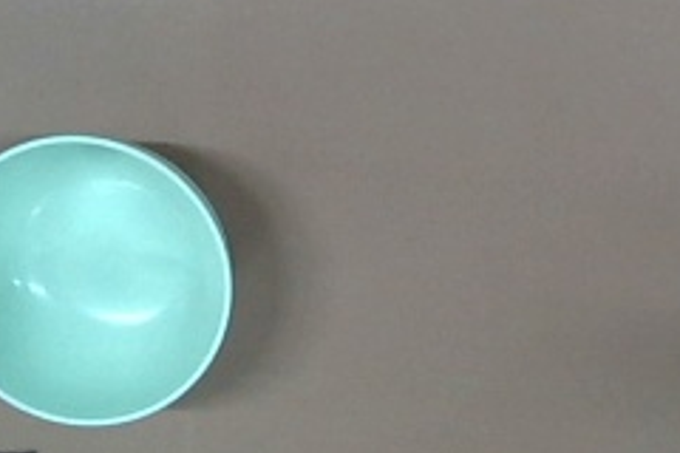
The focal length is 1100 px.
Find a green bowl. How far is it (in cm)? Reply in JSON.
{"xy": [83, 264], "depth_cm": 53.5}
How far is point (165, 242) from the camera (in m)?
0.532
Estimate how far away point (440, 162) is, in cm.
53.2
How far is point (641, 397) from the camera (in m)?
0.547
